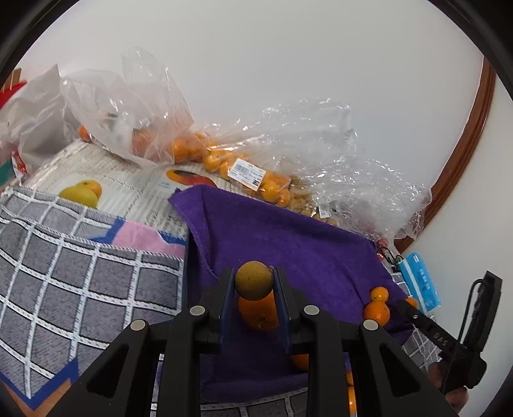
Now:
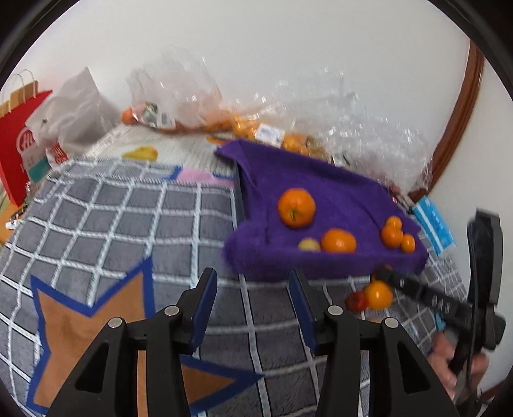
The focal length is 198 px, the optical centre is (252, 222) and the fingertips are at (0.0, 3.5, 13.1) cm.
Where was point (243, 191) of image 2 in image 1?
[194, 269]
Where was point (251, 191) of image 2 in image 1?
[204, 269]
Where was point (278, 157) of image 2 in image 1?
[250, 210]
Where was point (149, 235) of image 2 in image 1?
[74, 331]
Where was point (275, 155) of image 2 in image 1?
[247, 207]
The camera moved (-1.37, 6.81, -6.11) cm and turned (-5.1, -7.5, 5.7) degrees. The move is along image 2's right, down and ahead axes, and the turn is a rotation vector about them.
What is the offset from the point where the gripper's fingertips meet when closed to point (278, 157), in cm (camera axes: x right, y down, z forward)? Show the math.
Match in image 1: (250, 210)
Lens distortion: too large to triangulate
Depth by eye ≈ 30.5 cm
Right of the camera ≈ 4.1 cm
Down from the camera ≈ -10.6 cm
From the fingertips = (right, down, depth) - fingertips = (4.1, -10.6, 30.5) - (0.0, 3.5, 13.1) = (4.1, -14.1, 17.4) cm
Between the fingers? no
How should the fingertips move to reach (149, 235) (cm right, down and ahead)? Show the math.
Match in image 1: (74, 331)
Lens distortion: too large to triangulate
Depth by eye ≈ 16.4 cm
Right of the camera ≈ -9.5 cm
Down from the camera ≈ 1.2 cm
From the fingertips = (right, down, depth) - fingertips = (-9.5, 1.2, 16.4) - (0.0, 3.5, 13.1) = (-9.5, -2.3, 3.3) cm
Between the fingers? no
